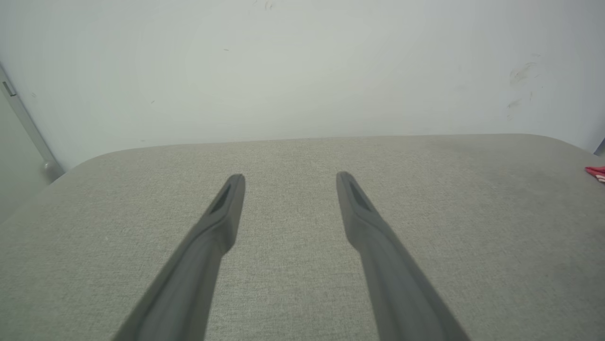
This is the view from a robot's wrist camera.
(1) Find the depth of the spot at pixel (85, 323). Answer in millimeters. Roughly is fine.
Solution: approx. 182 mm
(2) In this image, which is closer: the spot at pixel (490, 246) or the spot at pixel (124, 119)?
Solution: the spot at pixel (490, 246)
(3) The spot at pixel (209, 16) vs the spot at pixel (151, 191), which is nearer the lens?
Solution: the spot at pixel (151, 191)
